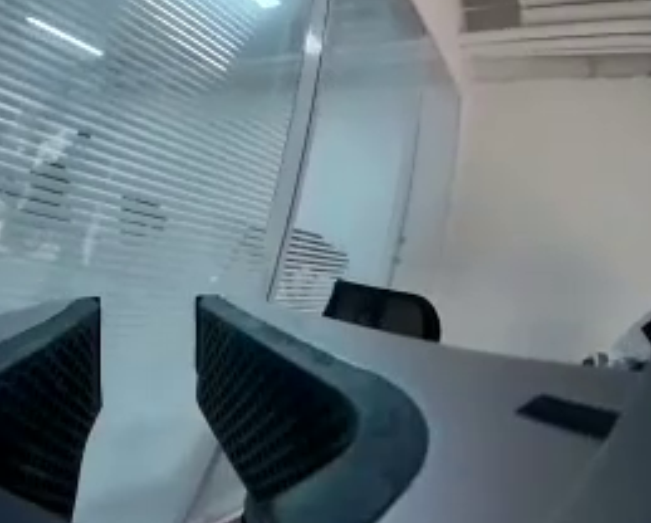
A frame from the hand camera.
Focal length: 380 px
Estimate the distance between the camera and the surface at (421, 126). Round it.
~1.93 m
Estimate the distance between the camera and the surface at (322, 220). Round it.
~1.20 m
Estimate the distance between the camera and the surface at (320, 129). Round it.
~1.07 m
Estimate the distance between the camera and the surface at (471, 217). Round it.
~2.92 m
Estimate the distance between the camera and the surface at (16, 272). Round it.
~0.46 m
